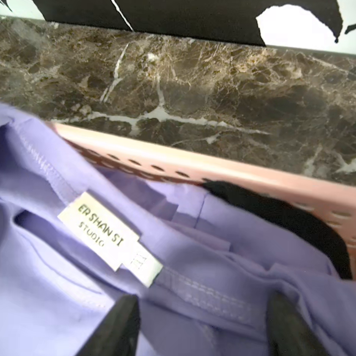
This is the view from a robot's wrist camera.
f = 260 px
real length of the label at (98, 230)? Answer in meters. close to 0.052 meters
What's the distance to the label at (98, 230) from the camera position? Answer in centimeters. About 12.0 centimeters from the camera.
